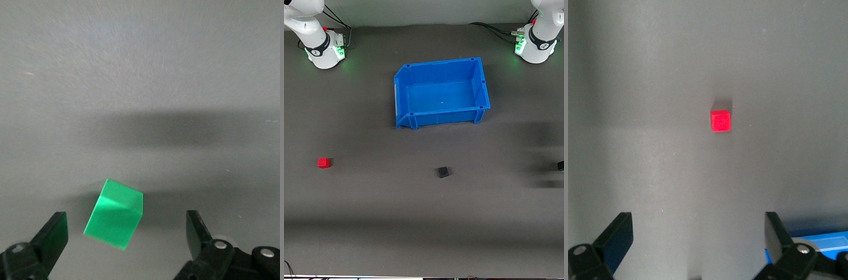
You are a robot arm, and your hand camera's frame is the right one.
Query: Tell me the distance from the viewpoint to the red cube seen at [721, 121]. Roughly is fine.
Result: 44 cm
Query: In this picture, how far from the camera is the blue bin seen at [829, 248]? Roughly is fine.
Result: 54 cm
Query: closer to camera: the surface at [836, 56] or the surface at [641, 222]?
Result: The surface at [836, 56]
